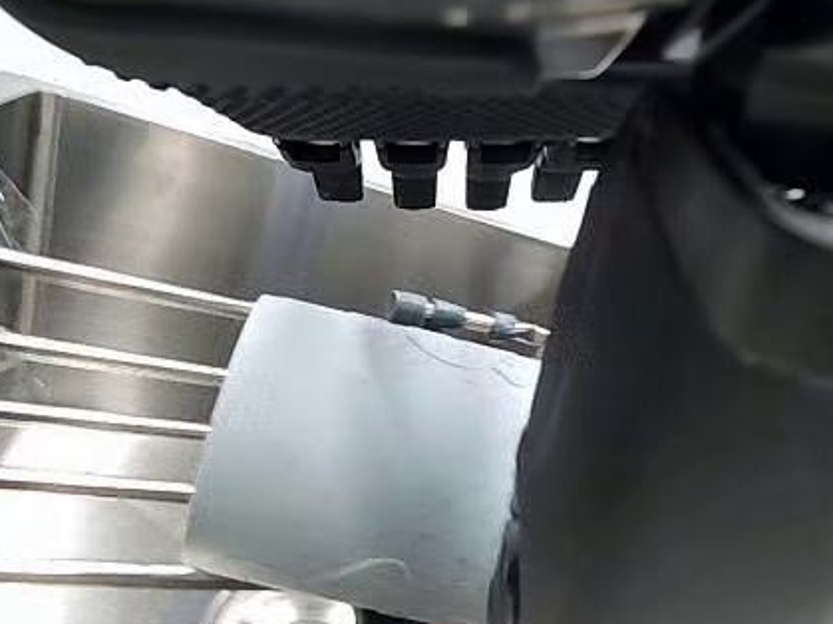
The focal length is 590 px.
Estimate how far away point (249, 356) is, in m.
0.15
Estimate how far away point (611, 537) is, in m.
0.06
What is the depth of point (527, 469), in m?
0.08
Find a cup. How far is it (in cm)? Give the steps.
Position in the image: (366, 473)
Endpoints: (330, 597), (388, 323)
Size in pixels = √((388 − 330)² + (597 − 323)²) = 280 px
Real size ≈ 7.2 cm
Distance = focal length × real size / size in pixels = 590 × 7.2 / 280 = 15.2 cm
